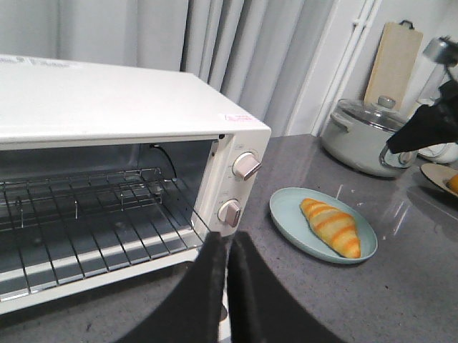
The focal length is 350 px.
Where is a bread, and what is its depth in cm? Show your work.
Pixel: (331, 224)
Edges: (304, 199), (360, 248)
Size in pixels = sqrt((360 - 304)**2 + (248 - 199)**2) = 74 px
Physical size ~ 13.3 cm
Depth = focal length * physical size / size in pixels = 350 * 13.3 / 74 = 62.9 cm
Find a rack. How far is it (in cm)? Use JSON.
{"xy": [79, 226], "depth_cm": 45.7}
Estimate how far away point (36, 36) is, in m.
0.50
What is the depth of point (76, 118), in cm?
33.4
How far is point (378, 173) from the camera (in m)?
0.89
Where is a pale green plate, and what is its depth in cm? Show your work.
Pixel: (290, 221)
Edges: (270, 200), (374, 252)
Size in pixels = sqrt((374 - 270)**2 + (252 - 200)**2) = 116 px
Physical size ~ 18.9 cm
Depth = focal length * physical size / size in pixels = 350 * 18.9 / 116 = 57.0 cm
